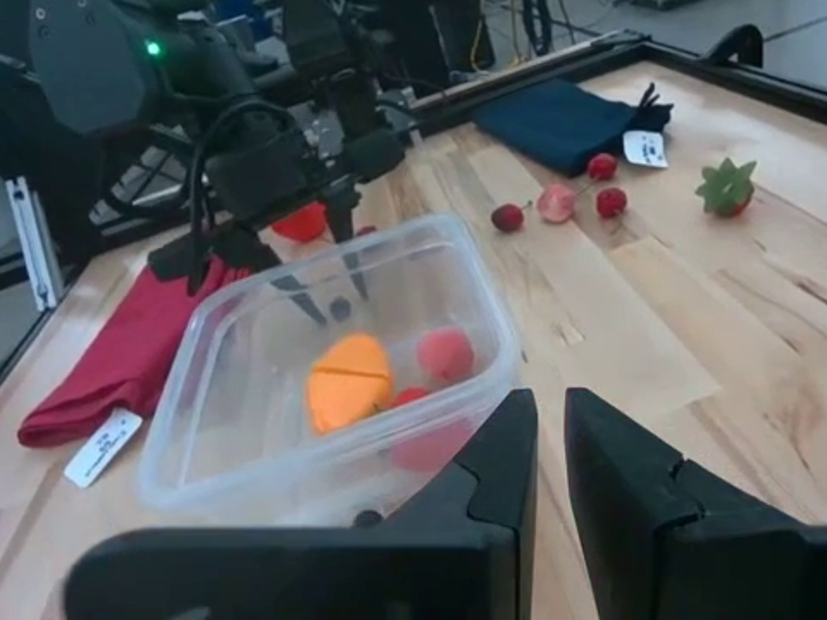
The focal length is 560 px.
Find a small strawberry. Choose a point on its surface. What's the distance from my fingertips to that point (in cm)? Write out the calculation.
Where the fingertips would meet: pixel (550, 408), depth ≈ 10.9 cm
Small strawberry: pixel (726, 190), depth ≈ 37.5 cm
Ahead = object depth − fingertip depth = 37.5 − 10.9 = 26.6 cm
Right of the fingertips ≈ 14.4 cm
Down from the fingertips ≈ -10.1 cm
Total distance = √(ahead² + right² + down²) = √(26.6² + 14.4² + (-10.1)²) = 31.9 cm
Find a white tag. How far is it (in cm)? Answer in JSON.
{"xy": [121, 427], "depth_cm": 36.3}
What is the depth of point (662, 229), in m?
0.399
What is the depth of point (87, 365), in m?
0.422
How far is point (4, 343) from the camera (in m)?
0.540
